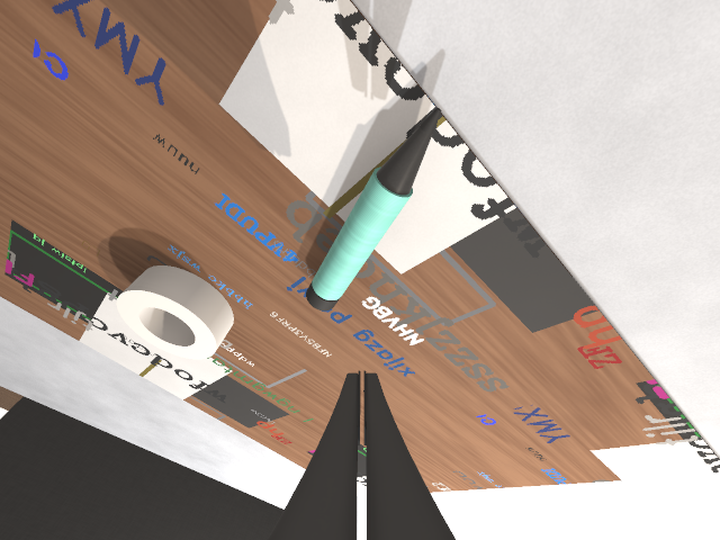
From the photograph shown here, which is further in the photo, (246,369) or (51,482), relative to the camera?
(51,482)

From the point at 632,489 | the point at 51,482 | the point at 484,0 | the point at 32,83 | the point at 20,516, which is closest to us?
the point at 484,0

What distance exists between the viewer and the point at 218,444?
0.367 meters

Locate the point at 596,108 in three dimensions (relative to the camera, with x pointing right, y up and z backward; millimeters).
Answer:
(65, 44, -94)

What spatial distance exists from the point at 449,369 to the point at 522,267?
0.254 ft

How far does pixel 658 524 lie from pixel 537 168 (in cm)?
30.9

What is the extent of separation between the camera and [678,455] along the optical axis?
0.188 meters

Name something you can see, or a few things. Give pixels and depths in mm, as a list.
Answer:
- marker (370, 217): 115 mm

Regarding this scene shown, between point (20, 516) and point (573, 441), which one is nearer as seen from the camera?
point (573, 441)

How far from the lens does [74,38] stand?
0.113 meters

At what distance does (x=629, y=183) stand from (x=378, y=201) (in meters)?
0.077

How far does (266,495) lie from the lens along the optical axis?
0.465m

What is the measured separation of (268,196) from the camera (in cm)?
13.7

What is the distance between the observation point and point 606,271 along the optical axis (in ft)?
0.414

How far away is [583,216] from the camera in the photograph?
0.377ft

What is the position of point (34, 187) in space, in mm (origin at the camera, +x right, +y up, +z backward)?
(-156, 40, -165)

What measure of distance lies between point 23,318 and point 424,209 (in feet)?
1.077

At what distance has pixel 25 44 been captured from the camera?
0.389 ft
